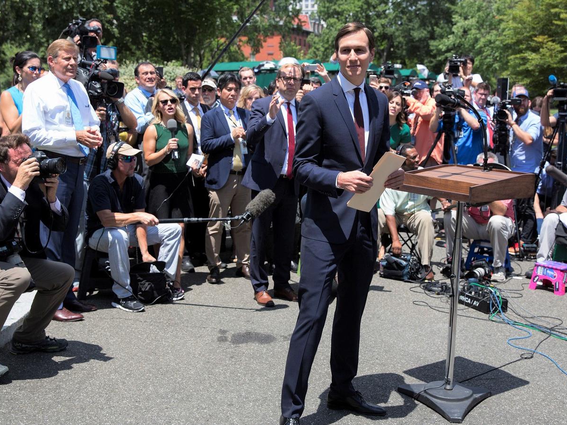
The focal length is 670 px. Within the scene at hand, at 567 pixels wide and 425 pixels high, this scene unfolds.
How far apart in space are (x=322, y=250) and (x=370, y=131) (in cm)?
73

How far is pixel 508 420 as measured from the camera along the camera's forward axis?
13.3 ft

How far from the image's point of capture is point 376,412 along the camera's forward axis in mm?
4029

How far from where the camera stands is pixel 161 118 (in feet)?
24.4

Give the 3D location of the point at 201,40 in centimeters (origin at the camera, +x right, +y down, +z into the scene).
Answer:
(-480, -1007, 3947)

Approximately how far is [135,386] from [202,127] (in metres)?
3.83

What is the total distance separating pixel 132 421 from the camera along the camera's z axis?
12.9 feet

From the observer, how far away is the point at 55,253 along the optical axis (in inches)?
222

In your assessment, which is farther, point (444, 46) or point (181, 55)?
point (444, 46)

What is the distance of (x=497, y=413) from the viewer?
414cm

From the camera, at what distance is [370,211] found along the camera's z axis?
146 inches

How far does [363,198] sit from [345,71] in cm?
74

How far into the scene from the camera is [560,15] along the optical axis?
27149 millimetres

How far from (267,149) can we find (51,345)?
281 cm

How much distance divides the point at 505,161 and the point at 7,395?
7.51 m

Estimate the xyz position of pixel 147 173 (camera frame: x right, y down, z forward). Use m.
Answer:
(-1.48, -0.43, 7.36)

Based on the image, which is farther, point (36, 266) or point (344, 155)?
point (36, 266)

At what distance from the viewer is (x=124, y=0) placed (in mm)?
35102

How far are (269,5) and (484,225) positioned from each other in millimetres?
62351

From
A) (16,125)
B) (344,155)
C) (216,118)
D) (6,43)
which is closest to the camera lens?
(344,155)

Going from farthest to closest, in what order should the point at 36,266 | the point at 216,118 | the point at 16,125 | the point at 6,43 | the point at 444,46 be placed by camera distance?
the point at 444,46 > the point at 6,43 > the point at 216,118 > the point at 16,125 > the point at 36,266

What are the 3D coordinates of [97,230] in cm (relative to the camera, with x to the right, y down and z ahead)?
(-179, 17, 648)
